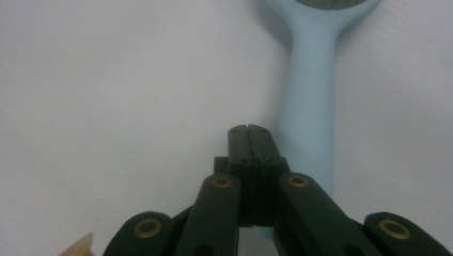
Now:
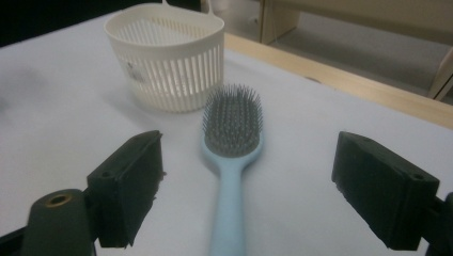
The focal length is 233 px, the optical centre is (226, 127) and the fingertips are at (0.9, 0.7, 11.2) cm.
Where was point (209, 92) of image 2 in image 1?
out of view
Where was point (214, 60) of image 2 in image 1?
out of view
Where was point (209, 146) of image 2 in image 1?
out of view
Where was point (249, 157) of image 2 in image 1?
[357, 10]
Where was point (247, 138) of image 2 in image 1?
out of view
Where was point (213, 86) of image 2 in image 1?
out of view
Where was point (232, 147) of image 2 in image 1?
out of view
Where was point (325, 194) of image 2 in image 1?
out of view
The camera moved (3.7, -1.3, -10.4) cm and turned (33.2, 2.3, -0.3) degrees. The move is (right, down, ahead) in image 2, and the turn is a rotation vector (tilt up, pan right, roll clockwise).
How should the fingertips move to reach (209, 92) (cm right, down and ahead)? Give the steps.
In image 1: out of view, so can't triangulate
Estimated depth ≈ 31.4 cm
Right of the camera = (x - centre x) × depth / focal length = (209 - 226) × 31.4 / 233 = -2.3 cm
Down from the camera = (y - centre y) × depth / focal length = (92 - 127) × 31.4 / 233 = -4.7 cm
From the fingertips = (right, down, depth) - fingertips = (-2.3, -4.7, 31.4) - (0.9, 0.7, 11.2) = (-3.2, -5.4, 20.2) cm
Between the fingers? no
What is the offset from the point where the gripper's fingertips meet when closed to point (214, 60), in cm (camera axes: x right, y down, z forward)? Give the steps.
In image 1: out of view, so can't triangulate
Estimated depth ≈ 28.6 cm
Right of the camera = (x - centre x) × depth / focal length = (214 - 226) × 28.6 / 233 = -1.5 cm
Down from the camera = (y - centre y) × depth / focal length = (60 - 127) × 28.6 / 233 = -8.2 cm
From the fingertips = (right, down, depth) - fingertips = (-1.5, -8.2, 28.6) - (0.9, 0.7, 11.2) = (-2.4, -8.9, 17.4) cm
Between the fingers? no
